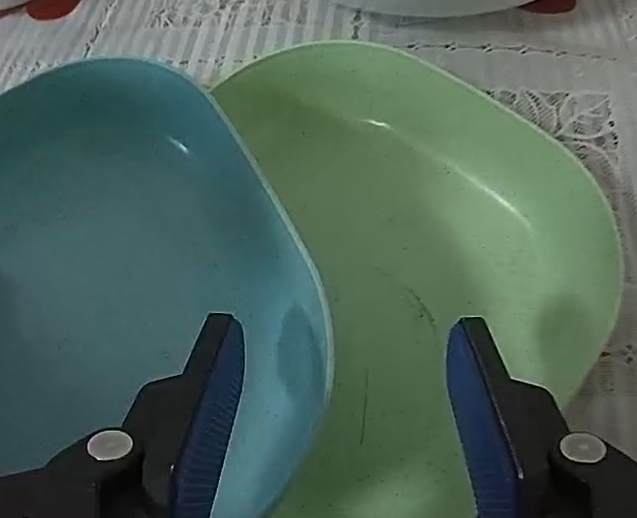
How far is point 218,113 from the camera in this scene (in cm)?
14.3

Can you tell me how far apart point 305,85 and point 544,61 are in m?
0.094

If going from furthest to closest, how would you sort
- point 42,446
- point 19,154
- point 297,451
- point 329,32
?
point 329,32 > point 19,154 > point 42,446 > point 297,451

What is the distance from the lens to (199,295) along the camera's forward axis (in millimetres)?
148

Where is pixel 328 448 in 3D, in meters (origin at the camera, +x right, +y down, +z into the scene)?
(0.002, 0.054, 0.165)

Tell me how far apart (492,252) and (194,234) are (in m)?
0.093

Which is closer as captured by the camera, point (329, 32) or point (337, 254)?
point (337, 254)

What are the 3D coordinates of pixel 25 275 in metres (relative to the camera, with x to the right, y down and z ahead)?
(-0.084, 0.007, 0.160)

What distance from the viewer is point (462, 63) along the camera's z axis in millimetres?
217

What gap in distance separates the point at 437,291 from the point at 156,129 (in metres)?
0.096

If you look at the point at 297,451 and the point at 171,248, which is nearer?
the point at 297,451

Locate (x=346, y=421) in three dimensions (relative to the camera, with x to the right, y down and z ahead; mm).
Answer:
(8, 46, 168)

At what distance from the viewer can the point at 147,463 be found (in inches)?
3.05

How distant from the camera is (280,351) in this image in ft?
0.425

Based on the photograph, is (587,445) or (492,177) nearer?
(587,445)

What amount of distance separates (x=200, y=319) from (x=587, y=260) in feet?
0.354

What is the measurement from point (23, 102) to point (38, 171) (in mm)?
21

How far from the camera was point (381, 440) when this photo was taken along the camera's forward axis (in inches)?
6.50

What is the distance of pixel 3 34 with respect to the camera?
26.8 cm

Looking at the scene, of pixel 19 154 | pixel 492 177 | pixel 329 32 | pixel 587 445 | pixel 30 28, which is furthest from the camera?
pixel 30 28

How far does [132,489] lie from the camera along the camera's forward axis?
0.076 meters

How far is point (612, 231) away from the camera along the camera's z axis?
14.9 centimetres

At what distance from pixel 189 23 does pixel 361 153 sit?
0.362 feet
